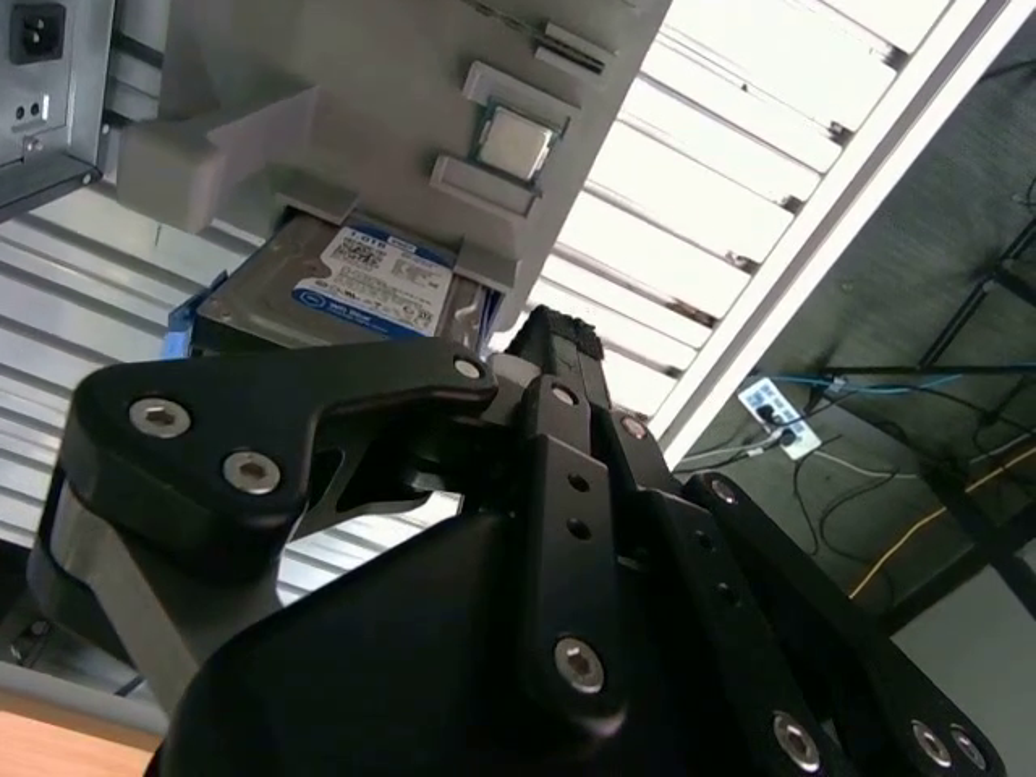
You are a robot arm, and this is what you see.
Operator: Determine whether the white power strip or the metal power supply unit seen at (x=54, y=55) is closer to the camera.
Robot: The metal power supply unit
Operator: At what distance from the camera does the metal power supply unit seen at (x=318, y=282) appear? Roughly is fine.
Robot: Around 27 cm
